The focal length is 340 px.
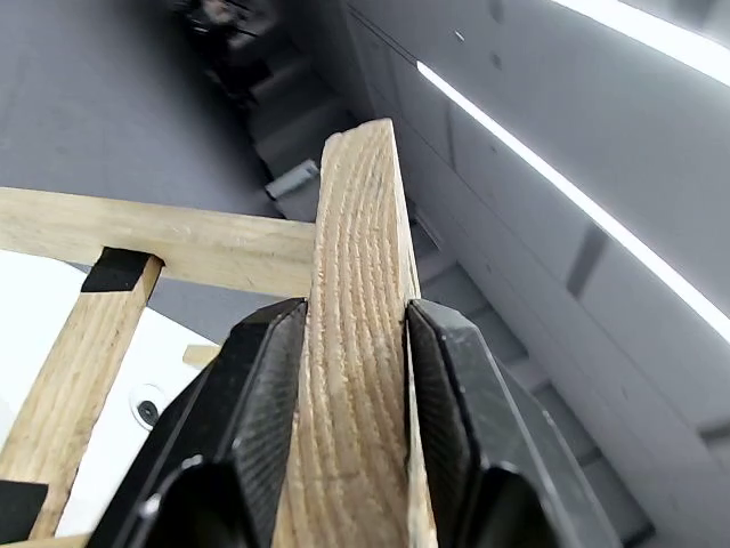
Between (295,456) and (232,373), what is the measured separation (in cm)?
2.7

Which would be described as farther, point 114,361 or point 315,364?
point 114,361

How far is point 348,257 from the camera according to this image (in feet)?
0.371

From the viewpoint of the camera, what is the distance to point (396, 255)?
4.44 inches

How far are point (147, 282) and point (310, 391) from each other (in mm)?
124

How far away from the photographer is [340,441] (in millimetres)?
80

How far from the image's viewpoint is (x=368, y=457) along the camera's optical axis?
79mm

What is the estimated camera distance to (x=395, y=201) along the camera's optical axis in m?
0.125

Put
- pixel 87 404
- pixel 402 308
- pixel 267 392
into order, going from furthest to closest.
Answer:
pixel 87 404 → pixel 402 308 → pixel 267 392

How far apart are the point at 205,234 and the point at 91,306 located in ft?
0.213

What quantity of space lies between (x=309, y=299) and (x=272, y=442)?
0.144 feet

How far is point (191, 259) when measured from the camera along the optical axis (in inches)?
6.91

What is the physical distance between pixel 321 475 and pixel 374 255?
0.065 meters

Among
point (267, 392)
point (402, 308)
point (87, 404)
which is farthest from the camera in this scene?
point (87, 404)

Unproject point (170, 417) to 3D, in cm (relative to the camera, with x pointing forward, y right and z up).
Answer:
(6.7, -3.7, -2.4)

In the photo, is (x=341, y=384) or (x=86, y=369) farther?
(x=86, y=369)

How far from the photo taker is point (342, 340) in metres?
0.093

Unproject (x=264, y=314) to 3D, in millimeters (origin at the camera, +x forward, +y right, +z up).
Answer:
(84, -25, -5)

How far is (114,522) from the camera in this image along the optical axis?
0.066 m

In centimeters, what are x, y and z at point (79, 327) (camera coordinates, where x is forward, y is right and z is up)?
(16.2, -13.3, -1.6)

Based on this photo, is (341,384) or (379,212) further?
(379,212)

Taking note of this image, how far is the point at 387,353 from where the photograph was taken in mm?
91
